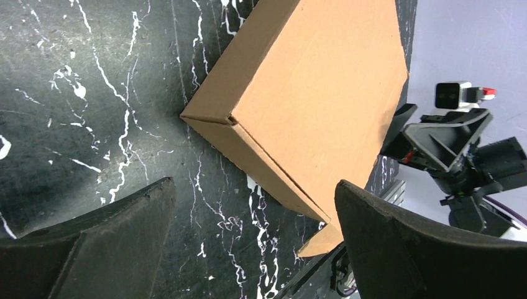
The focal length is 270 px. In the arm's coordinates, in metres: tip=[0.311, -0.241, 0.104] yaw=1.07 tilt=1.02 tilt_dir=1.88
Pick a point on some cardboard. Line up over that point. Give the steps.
Cardboard: at (291, 106)
Spot straight below the gripper: (171, 159)
Offset right in the picture: about 0.065 m
Offset up in the picture: about 0.040 m
Picture right, in the arm's axes = (cos(yaw), sin(yaw)) = (cos(1.07), sin(1.07)) = (0.480, 0.877)
Picture up, in the arm's axes = (-sin(yaw), cos(yaw)) = (-0.877, 0.480)
Move = offset right * picture right + offset up * picture up = 0.065 * (0.480, 0.877) + 0.040 * (-0.877, 0.480) = (-0.004, 0.076) m
Goal = tip + move = (0.311, -0.241) + (-0.004, 0.076) = (0.307, -0.165) m
Distance to move = sqrt((-0.004)^2 + 0.076^2) = 0.076 m
Lined up before the move (within 0.02 m)? 0.076 >= 0.02, so no
